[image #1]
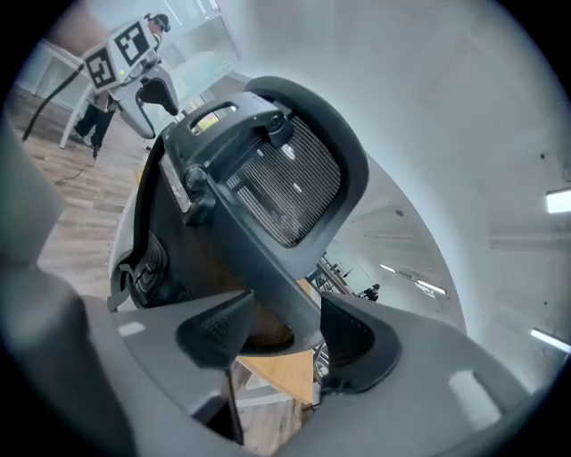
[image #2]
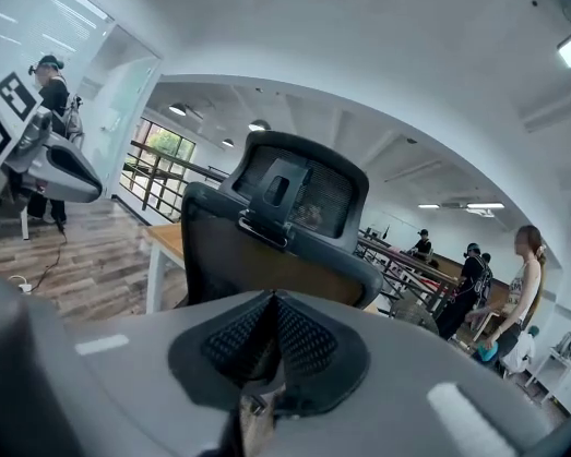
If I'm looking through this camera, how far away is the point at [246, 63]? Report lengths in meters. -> 1.4 meters
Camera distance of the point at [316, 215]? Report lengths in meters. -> 0.3 meters
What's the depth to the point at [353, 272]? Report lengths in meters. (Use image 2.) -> 0.3 meters
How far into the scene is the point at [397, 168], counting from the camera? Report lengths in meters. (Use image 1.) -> 1.2 meters
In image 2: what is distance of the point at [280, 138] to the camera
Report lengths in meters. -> 0.3 meters
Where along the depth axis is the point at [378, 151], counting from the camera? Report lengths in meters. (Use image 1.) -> 1.3 meters
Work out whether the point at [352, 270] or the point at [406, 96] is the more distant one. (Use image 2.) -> the point at [406, 96]
